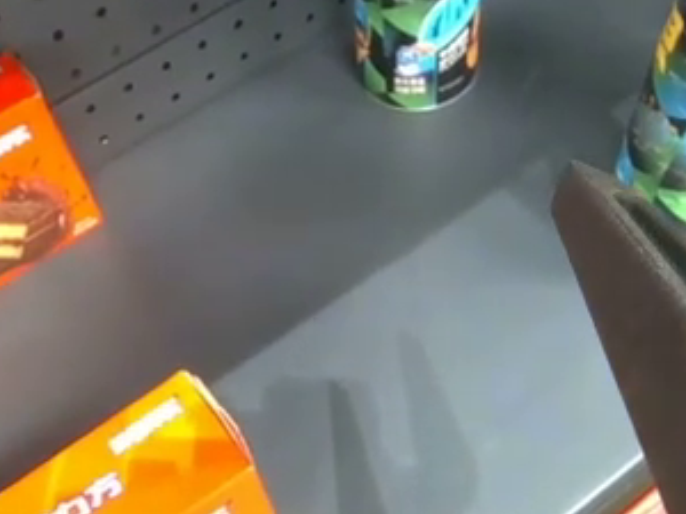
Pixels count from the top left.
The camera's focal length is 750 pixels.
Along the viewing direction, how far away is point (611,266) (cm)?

11.7 cm

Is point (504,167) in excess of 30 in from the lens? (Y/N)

N

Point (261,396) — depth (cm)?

33.3 cm

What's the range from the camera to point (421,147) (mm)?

423 mm

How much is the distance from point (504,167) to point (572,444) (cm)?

14.9 cm

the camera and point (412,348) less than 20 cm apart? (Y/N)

N

